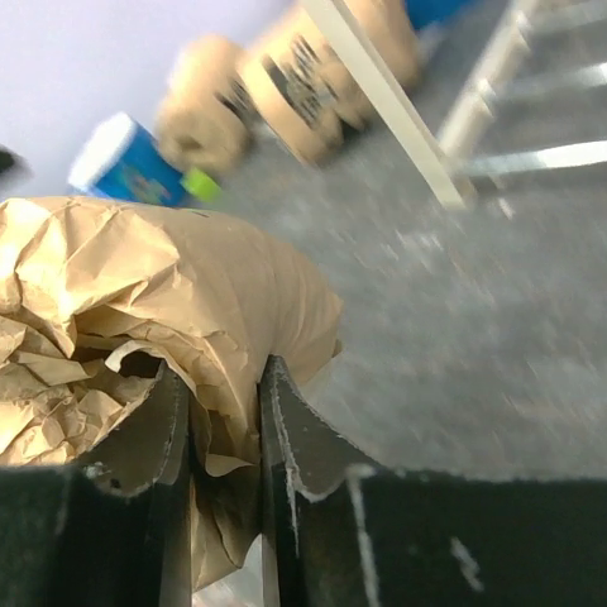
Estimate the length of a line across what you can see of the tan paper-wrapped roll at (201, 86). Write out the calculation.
True size ≈ 14.4 cm
Edge pixels: (201, 38), (201, 168)
Apparent size = 168 − 38 = 130 px
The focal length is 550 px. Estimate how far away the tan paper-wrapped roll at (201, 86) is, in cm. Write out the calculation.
Depth = focal length × true size ÷ apparent size = 550 × 14.4 ÷ 130 = 60.9 cm
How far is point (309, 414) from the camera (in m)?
0.101
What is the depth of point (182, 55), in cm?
79.0
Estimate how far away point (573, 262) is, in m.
0.268
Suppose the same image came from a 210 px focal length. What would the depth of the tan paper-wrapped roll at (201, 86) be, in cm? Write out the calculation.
Depth = focal length × true size ÷ apparent size = 210 × 14.4 ÷ 130 = 23.3 cm
